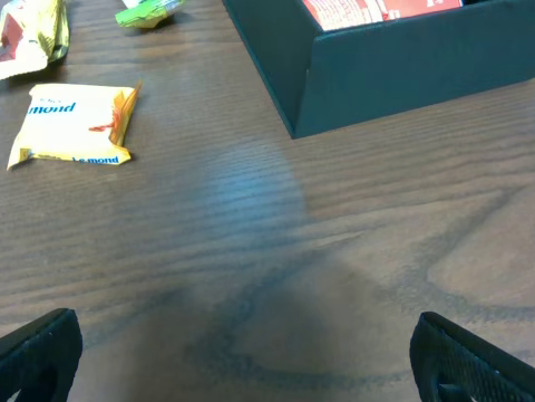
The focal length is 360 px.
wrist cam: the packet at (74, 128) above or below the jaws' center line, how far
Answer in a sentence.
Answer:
Moving 17 millimeters up aligns it.
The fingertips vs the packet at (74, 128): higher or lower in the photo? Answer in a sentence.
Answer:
In the photo, the fingertips appear lower than the packet at (74, 128).
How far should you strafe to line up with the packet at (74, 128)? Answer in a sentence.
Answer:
It comes to 100 millimeters to the left.
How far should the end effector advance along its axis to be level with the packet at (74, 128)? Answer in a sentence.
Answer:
It's 140 millimeters.
